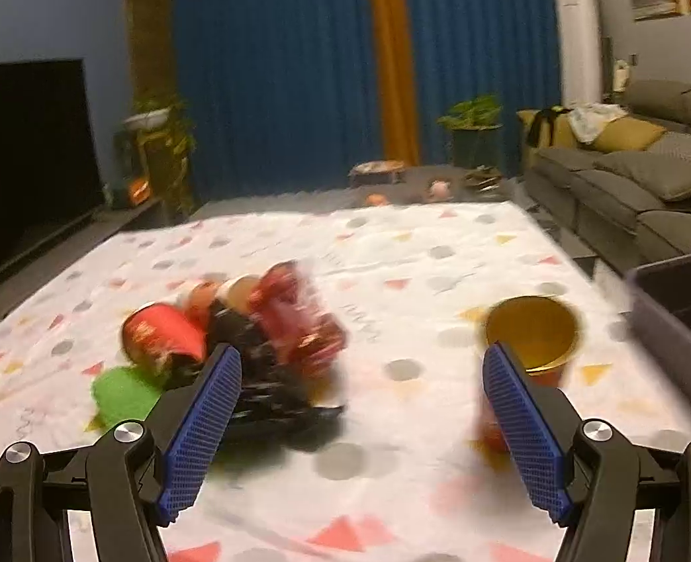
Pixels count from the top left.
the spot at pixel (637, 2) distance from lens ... 1.87 meters.
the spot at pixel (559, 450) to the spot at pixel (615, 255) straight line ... 1.85 meters.
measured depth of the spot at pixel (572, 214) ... 1.94 meters.
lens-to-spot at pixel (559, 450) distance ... 0.07 meters.
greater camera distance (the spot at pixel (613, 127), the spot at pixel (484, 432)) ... The spot at pixel (613, 127).
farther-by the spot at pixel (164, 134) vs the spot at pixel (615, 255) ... 0.65 meters.
